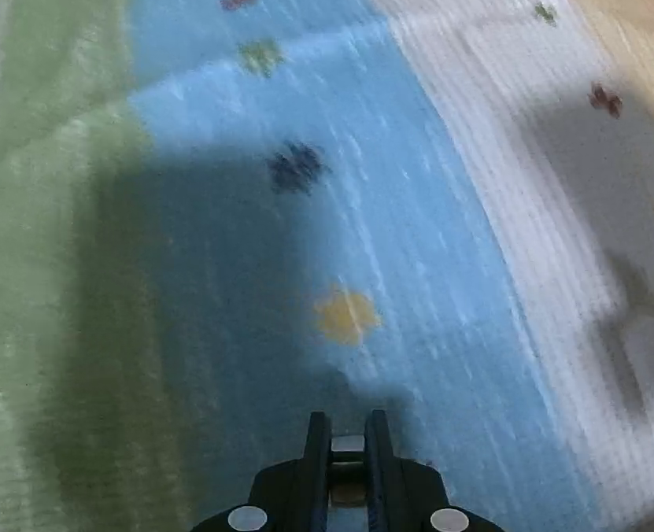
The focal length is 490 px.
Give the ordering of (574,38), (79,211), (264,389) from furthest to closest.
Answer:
1. (574,38)
2. (79,211)
3. (264,389)

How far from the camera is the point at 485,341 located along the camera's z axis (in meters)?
0.15

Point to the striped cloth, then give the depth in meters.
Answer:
(211, 122), 0.185 meters

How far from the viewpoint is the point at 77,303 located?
156 mm

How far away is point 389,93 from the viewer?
7.39 inches

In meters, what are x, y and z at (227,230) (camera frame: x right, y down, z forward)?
(-0.035, -0.013, 0.168)

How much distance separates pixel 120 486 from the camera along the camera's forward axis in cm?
13.1

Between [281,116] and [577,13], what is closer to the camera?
[281,116]

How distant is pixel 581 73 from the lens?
0.19m

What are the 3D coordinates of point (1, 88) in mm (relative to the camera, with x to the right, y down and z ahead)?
(-171, -98, 201)

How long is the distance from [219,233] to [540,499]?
0.14 metres

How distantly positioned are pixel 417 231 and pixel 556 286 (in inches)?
2.10

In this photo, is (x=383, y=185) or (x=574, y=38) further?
(x=574, y=38)

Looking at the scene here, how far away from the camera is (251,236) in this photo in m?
0.17

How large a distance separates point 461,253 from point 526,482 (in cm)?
8.0

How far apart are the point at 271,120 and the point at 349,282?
74mm

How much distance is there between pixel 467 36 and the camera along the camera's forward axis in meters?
0.20

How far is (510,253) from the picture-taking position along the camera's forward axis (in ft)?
0.53
